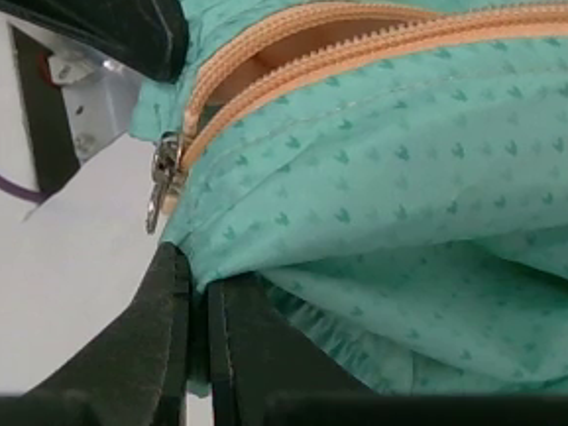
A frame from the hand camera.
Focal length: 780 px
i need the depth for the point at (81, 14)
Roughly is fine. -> 0.19 meters.
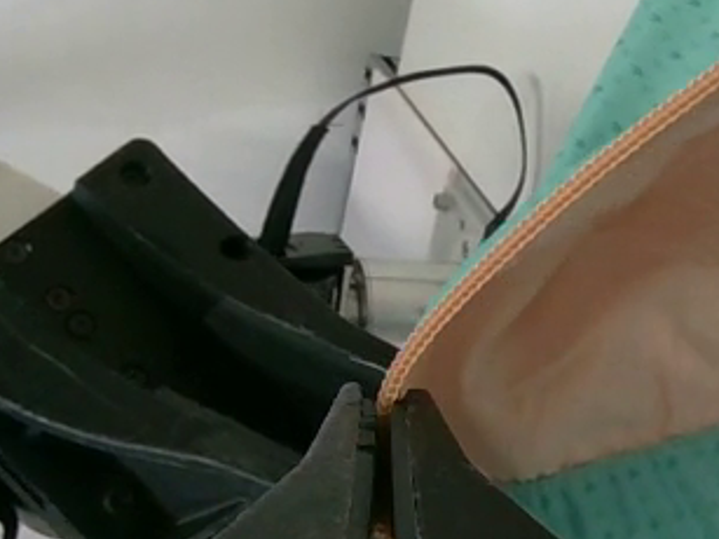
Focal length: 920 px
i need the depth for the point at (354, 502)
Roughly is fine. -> 0.10 meters.
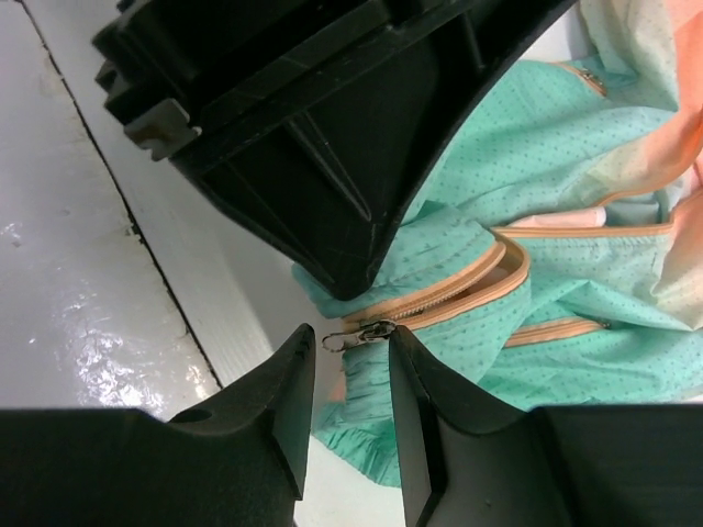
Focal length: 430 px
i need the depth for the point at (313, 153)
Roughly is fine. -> 0.10 meters.
